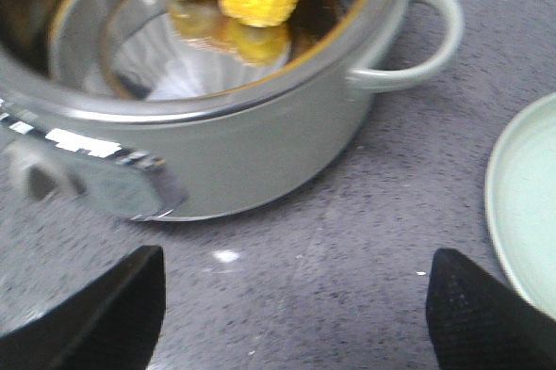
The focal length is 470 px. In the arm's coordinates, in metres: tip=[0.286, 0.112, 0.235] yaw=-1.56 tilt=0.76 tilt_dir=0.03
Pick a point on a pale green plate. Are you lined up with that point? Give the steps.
Pale green plate: at (545, 168)
Going straight down, the gripper lands at: (297, 327)
Error right in the picture ≈ 0.171 m
Error up in the picture ≈ 0.109 m
Picture right, in the arm's axes = (cos(yaw), sin(yaw)) = (cos(-1.56), sin(-1.56)) = (0.011, -1.000)
Picture up, in the arm's axes = (-sin(yaw), cos(yaw)) = (1.000, 0.011)
Move = error right × picture right + error up × picture up = 0.171 × (0.011, -1.000) + 0.109 × (1.000, 0.011) = (0.111, -0.170) m
Target = tip + move = (0.286, 0.112) + (0.111, -0.170) = (0.397, -0.058) m
Length of the move = √(0.111² + (-0.170)²) = 0.203 m
Lined up (within 0.02 m)? 0.203 ≥ 0.02, so no
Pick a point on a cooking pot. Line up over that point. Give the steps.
Cooking pot: at (139, 152)
Going straight down, the gripper lands at: (297, 327)
Error right in the picture ≈ -0.071 m
Error up in the picture ≈ 0.065 m
Picture right, in the arm's axes = (cos(yaw), sin(yaw)) = (cos(-1.56), sin(-1.56)) = (0.011, -1.000)
Picture up, in the arm's axes = (-sin(yaw), cos(yaw)) = (1.000, 0.011)
Move = error right × picture right + error up × picture up = -0.071 × (0.011, -1.000) + 0.065 × (1.000, 0.011) = (0.064, 0.072) m
Target = tip + move = (0.286, 0.112) + (0.064, 0.072) = (0.350, 0.184) m
Length of the move = √(0.064² + 0.072²) = 0.096 m
Lined up to begin with (within 0.02 m)? 0.096 ≥ 0.02, so no
